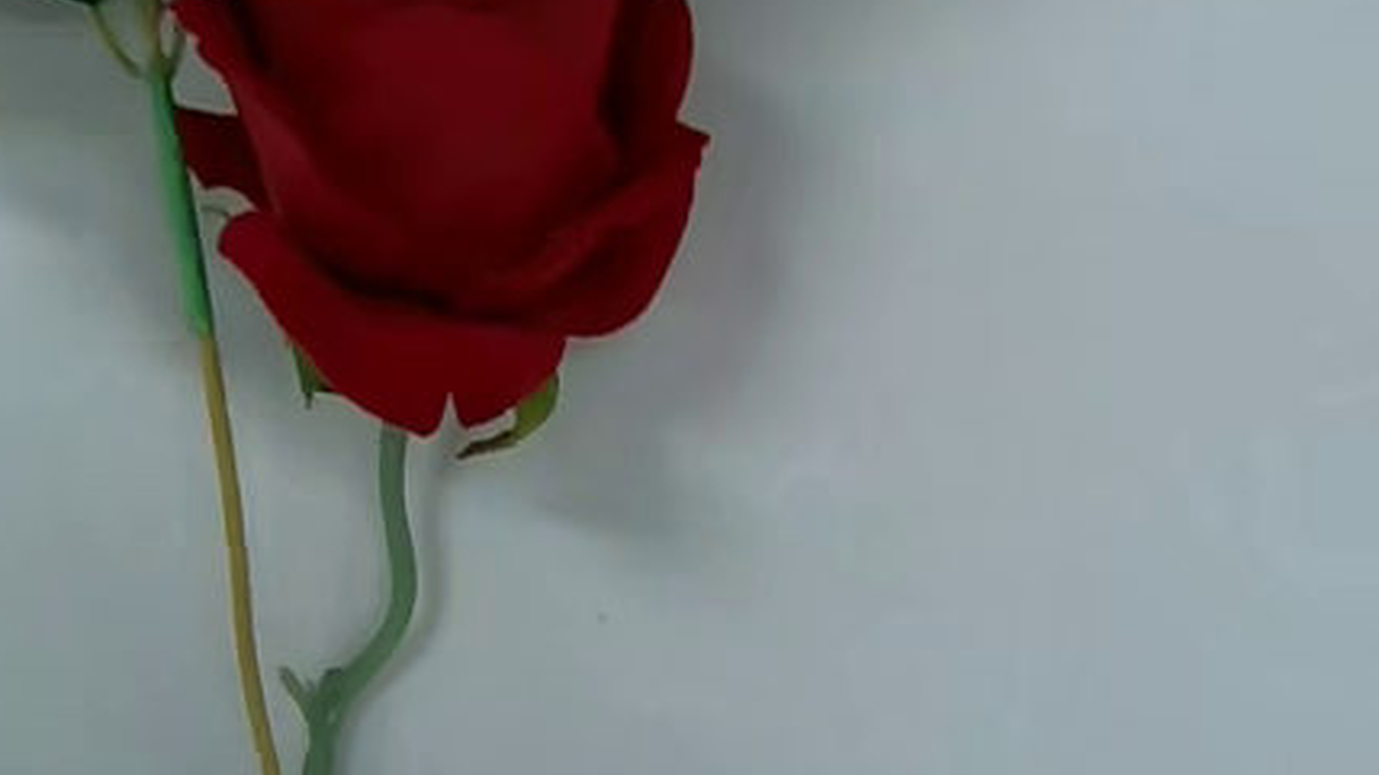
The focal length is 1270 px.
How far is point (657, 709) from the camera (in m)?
0.214
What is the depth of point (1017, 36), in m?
0.205
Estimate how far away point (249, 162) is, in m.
0.209
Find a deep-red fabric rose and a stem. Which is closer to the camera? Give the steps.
Deep-red fabric rose: at (432, 149), depth ≈ 17.4 cm
Stem: at (329, 705), depth ≈ 23.4 cm
Compare the depths: 17.4 < 23.4
Answer: deep-red fabric rose
